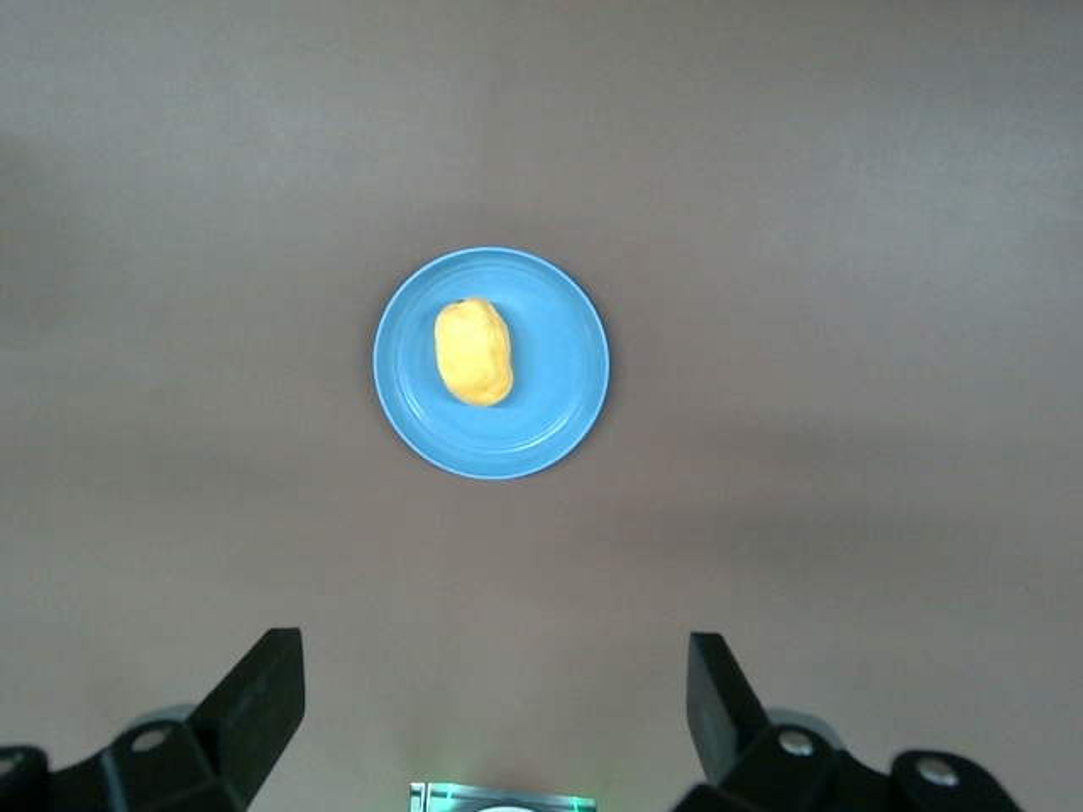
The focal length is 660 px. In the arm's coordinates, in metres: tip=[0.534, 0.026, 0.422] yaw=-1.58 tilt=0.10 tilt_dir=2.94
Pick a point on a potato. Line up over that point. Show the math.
Potato: at (471, 330)
Where the gripper would land: (536, 377)
Gap right in the image ~ -0.050 m
Gap up in the image ~ 0.045 m
Image right, in the arm's axes = (cos(yaw), sin(yaw)) = (cos(-1.58), sin(-1.58)) = (-0.009, -1.000)
Image up, in the arm's axes = (-sin(yaw), cos(yaw)) = (1.000, -0.009)
Move = gap right * image right + gap up * image up = -0.050 * (-0.009, -1.000) + 0.045 * (1.000, -0.009) = (0.045, 0.050) m
Goal = tip + move = (0.534, 0.026) + (0.045, 0.050) = (0.579, 0.076) m
Distance to move = sqrt(0.045**2 + 0.050**2) = 0.067 m
Lined up to begin with (within 0.02 m)? 0.067 >= 0.02, so no
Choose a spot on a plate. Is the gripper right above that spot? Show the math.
Plate: at (513, 438)
Where the gripper would land: (536, 377)
Gap right in the image ~ -0.021 m
Gap up in the image ~ -0.055 m
Image right, in the arm's axes = (cos(yaw), sin(yaw)) = (cos(-1.58), sin(-1.58)) = (-0.009, -1.000)
Image up, in the arm's axes = (-sin(yaw), cos(yaw)) = (1.000, -0.009)
Move = gap right * image right + gap up * image up = -0.021 * (-0.009, -1.000) + (-0.055) * (1.000, -0.009) = (-0.055, 0.021) m
Goal = tip + move = (0.534, 0.026) + (-0.055, 0.021) = (0.479, 0.047) m
Distance to move = sqrt((-0.055)**2 + 0.021**2) = 0.059 m
Lined up (within 0.02 m)? 0.059 >= 0.02, so no
